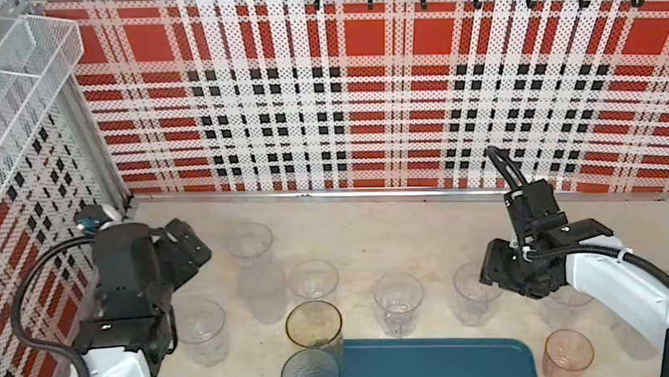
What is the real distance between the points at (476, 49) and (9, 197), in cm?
78.4
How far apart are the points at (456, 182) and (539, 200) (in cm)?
50.0
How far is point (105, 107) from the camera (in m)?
1.102
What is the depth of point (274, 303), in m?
0.999
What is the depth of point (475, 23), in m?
0.992
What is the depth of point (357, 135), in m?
1.187
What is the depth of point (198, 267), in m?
0.776
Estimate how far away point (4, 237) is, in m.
0.907
